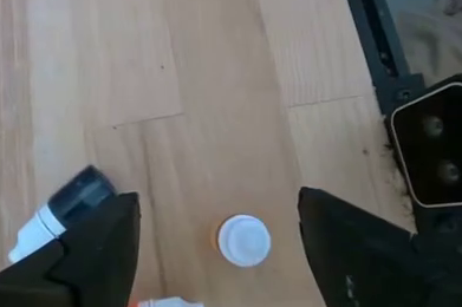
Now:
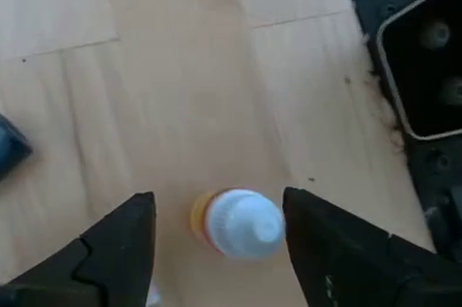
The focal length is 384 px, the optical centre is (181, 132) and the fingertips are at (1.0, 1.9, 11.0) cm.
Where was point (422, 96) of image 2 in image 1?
[424, 172]
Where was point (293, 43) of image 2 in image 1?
[321, 120]
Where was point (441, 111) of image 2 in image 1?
[437, 186]
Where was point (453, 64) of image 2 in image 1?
[445, 151]
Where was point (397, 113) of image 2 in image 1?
[406, 182]
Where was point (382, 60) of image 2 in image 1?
[394, 138]
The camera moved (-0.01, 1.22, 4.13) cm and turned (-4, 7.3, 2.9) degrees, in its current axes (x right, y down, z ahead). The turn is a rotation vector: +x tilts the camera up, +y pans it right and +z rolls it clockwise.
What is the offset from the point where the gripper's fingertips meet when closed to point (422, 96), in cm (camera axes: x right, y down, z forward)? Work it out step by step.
Same point in image 1: (424, 172)
Lens distortion: small
Corrected for the turn = (424, 172) rotated by (4, -7.3, -2.9) degrees = (360, 133)
Parallax in x = 360 − 422 = -62 px
Pixels from centre = 360 − 181 = 179 px
Depth = (focal length × move right − pixels from centre × move ahead) ÷ parallax = (384 × (-0.01) − 179 × 4.13) ÷ (-62) = (-3.84 − 739.27) ÷ (-62) = -743.11 ÷ (-62) = 12.0 cm
Right of the camera = (x − centre x) × depth ÷ focal length = (422 − 181) × 12.0 ÷ 384 = 7.5 cm
Down from the camera = (y − centre y) × depth ÷ focal length = (96 − 132) × 12.0 ÷ 384 = -1.1 cm
Offset = (right, down, depth) − fingertips = (7.5, -1.1, 12.0) − (1.0, 1.9, 11.0) = (6.5, -3.0, 1.0) cm
Is that point where the fingertips would close? no
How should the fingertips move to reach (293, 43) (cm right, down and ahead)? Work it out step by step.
Same point in image 1: (321, 120)
Lens distortion: small
Corrected for the turn = (321, 120) rotated by (4, -7.3, -2.9) degrees = (267, 88)
Parallax in y = 88 − 43 = 45 px
Pixels from centre = 88 − 132 = -44 px
Depth = (focal length × move down − pixels from centre × move ahead) ÷ parallax = (384 × 1.22 − (-44) × 4.13) ÷ 45 = (468.48 − (-181.72)) ÷ 45 = 650.2 ÷ 45 = 14.4 cm
Right of the camera = (x − centre x) × depth ÷ focal length = (293 − 181) × 14.4 ÷ 384 = 4.2 cm
Down from the camera = (y − centre y) × depth ÷ focal length = (43 − 132) × 14.4 ÷ 384 = -3.3 cm
Offset = (right, down, depth) − fingertips = (4.2, -3.3, 14.4) − (1.0, 1.9, 11.0) = (3.2, -5.2, 3.4) cm
Is that point where the fingertips would close? no
